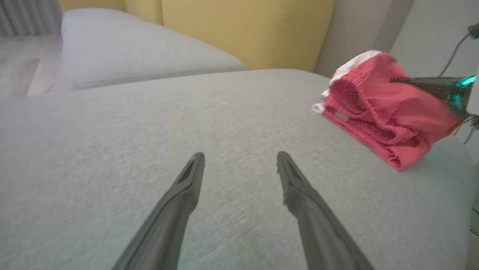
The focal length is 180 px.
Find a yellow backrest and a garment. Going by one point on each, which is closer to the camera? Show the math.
Yellow backrest: pixel (246, 29), depth ~ 68.1 cm
Garment: pixel (381, 108), depth ~ 22.6 cm
Comparison: 22.6 < 68.1
Answer: garment
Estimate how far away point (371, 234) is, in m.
0.144
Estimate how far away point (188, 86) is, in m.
0.302
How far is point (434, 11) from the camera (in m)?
0.648
